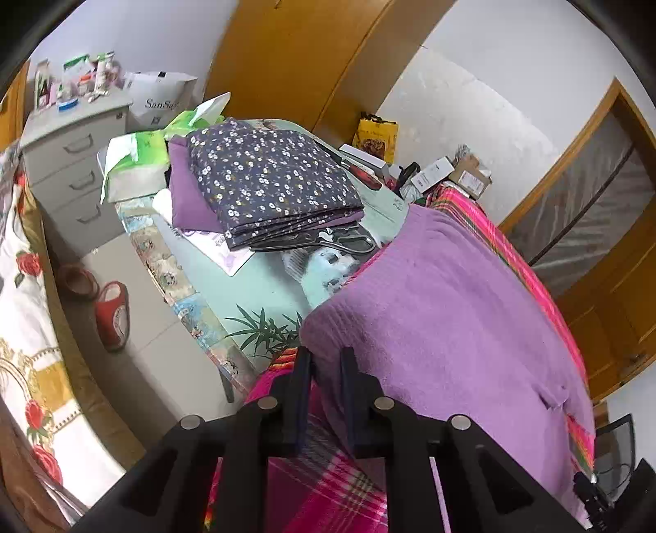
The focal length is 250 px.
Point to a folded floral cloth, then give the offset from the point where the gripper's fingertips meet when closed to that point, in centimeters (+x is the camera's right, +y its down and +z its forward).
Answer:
(271, 181), offset (-7.1, -17.5, 17.6)

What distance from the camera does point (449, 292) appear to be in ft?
0.65

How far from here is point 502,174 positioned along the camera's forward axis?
39.16 inches

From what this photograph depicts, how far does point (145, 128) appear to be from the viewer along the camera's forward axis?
0.71 m

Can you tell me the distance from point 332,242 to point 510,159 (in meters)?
1.26

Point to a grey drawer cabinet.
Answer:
(70, 152)

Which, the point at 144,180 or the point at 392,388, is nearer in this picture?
the point at 392,388

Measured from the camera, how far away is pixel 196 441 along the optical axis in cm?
5.6

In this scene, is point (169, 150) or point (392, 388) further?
point (169, 150)

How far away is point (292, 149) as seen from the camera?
348 mm

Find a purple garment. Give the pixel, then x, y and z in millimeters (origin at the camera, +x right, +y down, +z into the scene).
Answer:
(443, 308), at (94, 16, 184)

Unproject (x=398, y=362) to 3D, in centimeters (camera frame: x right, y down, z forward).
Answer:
(4.1, 4.3, 13.5)

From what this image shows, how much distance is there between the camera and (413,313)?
0.548 feet

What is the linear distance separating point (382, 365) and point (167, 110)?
1.25 m

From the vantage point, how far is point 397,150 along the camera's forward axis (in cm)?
124.7

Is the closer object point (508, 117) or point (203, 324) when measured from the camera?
point (203, 324)

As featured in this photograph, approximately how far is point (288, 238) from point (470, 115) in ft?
4.26

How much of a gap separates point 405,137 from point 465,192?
461 millimetres

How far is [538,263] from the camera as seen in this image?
51.01 inches

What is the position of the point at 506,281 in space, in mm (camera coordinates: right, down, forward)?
(270, -9, 304)
